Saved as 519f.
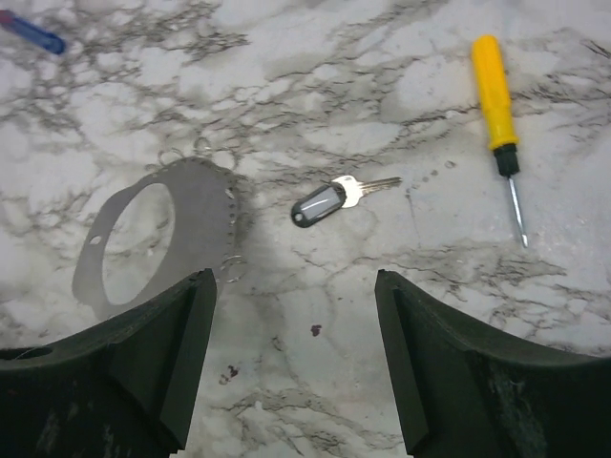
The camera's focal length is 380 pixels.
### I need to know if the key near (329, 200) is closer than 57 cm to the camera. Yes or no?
Yes.

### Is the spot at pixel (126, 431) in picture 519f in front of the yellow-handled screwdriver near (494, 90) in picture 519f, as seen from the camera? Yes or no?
Yes.

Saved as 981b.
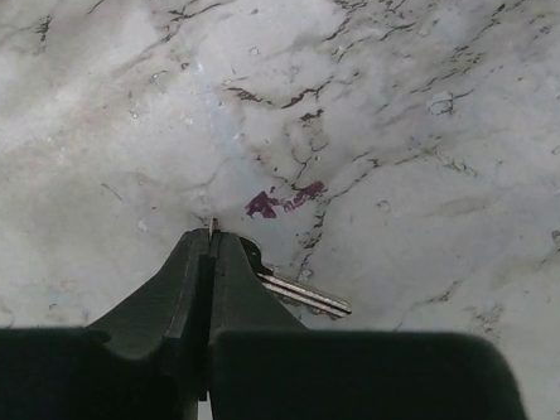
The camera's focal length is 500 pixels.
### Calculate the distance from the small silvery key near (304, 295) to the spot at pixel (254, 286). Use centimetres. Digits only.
6.6

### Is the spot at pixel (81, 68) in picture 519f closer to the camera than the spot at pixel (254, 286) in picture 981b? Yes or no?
No.

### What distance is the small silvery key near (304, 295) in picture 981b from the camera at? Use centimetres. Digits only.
16.4

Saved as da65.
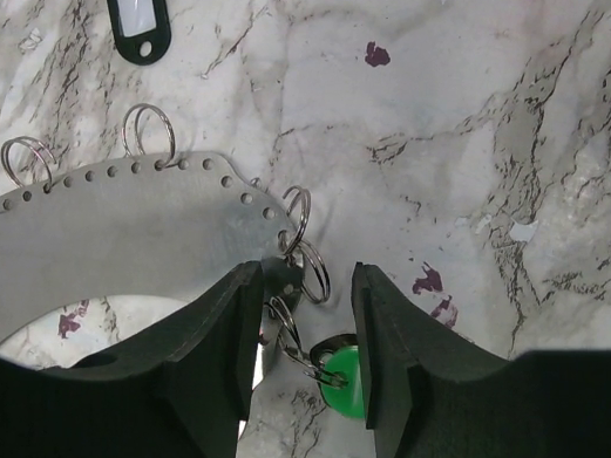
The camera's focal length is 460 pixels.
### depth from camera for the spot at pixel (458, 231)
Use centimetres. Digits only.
14.7

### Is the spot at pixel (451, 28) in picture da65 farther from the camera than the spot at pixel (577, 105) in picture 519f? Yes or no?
No.

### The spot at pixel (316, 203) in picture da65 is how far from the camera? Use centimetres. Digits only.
15.8

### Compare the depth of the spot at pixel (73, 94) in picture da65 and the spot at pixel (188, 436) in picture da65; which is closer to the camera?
spot at pixel (188, 436) in picture da65

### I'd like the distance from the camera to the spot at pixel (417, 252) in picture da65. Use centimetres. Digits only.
15.0

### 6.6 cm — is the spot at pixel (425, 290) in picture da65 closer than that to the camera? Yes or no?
No.

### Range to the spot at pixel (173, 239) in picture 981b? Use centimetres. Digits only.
15.8

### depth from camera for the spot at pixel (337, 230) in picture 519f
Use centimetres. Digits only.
28.6

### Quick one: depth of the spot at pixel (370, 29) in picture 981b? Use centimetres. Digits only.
14.4

